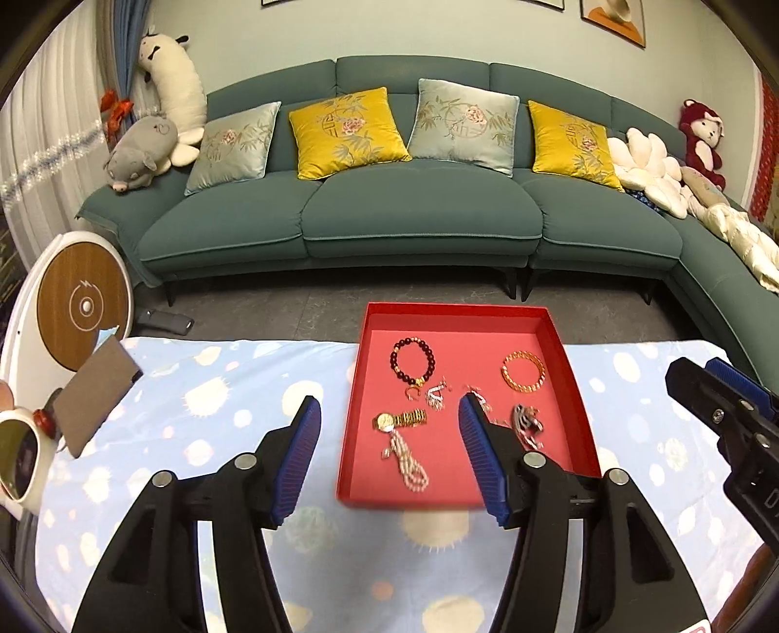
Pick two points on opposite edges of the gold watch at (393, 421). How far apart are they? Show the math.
Real size ≈ 5.4 cm
Endpoints: (374, 424), (426, 418)
Size in the image = √((426 − 374)² + (424 − 418)²) = 52 px
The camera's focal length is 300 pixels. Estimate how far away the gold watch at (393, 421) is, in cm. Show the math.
Depth = focal length × real size ÷ size in the image = 300 × 5.4 ÷ 52 = 31.2 cm
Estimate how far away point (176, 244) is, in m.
0.812
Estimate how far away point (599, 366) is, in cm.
34.6
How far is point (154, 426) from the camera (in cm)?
29.4
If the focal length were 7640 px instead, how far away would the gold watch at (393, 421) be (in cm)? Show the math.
Depth = focal length × real size ÷ size in the image = 7640 × 5.4 ÷ 52 = 793.4 cm
